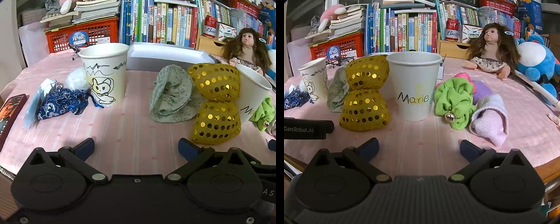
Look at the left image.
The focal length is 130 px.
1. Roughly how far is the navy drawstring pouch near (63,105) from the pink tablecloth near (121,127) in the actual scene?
98mm
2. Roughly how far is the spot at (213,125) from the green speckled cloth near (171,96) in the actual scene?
77mm
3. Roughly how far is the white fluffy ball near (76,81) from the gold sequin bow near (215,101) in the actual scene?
215mm
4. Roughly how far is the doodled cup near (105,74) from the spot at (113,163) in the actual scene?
114mm
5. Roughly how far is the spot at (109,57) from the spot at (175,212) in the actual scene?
163mm
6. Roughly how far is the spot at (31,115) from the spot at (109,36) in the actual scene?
476mm
